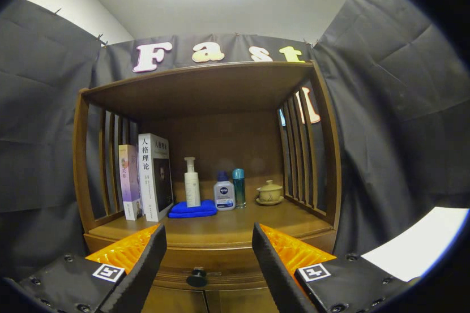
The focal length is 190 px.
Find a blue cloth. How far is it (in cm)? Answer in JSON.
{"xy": [205, 209], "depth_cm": 49.6}
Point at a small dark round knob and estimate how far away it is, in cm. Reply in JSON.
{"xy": [197, 279], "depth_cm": 25.1}
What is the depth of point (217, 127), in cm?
68.1
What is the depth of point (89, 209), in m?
0.350
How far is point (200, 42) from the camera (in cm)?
144.6
